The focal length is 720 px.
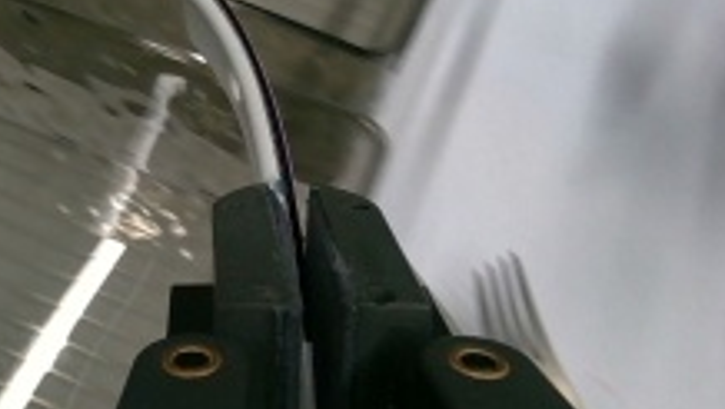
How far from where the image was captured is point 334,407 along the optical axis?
82mm

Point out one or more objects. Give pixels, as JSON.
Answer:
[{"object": "white blade", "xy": [241, 81]}]

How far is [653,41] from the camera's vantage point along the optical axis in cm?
35.0

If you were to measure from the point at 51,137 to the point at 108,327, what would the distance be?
80 millimetres

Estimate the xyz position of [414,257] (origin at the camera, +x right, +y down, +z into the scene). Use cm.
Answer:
(1.7, 1.9, 27.1)

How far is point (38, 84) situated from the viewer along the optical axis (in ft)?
0.791

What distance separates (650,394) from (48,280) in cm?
20.9

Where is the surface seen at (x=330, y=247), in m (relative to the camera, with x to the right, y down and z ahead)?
(-0.004, 0.005, 0.090)

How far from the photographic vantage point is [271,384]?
7.9cm

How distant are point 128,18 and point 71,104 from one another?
0.046 metres

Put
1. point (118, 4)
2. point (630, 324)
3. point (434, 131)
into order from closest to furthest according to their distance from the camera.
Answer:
1. point (118, 4)
2. point (630, 324)
3. point (434, 131)

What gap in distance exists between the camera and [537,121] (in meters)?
0.314

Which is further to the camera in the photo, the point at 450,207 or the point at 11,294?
the point at 450,207

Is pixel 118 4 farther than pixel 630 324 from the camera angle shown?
No

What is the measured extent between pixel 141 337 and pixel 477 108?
165 mm

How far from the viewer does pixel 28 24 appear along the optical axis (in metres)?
0.215

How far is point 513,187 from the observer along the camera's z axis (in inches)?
11.64

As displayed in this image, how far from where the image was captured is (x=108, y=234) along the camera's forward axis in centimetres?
24.6
